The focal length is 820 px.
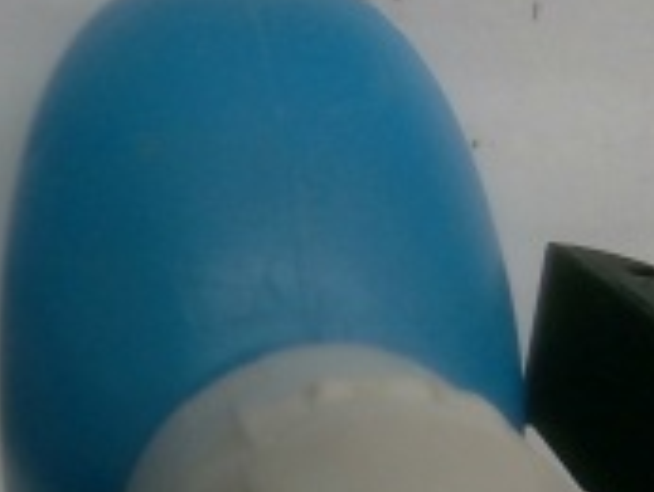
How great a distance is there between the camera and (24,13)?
0.689 ft

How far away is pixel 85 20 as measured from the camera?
21.6 cm

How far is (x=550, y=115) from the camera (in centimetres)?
26.2

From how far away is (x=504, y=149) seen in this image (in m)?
0.259

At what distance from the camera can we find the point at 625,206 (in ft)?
0.901

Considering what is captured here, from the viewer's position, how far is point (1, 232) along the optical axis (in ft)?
0.713

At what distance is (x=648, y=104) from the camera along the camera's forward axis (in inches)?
10.67

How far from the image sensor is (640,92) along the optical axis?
0.885ft

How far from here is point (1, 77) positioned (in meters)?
0.211
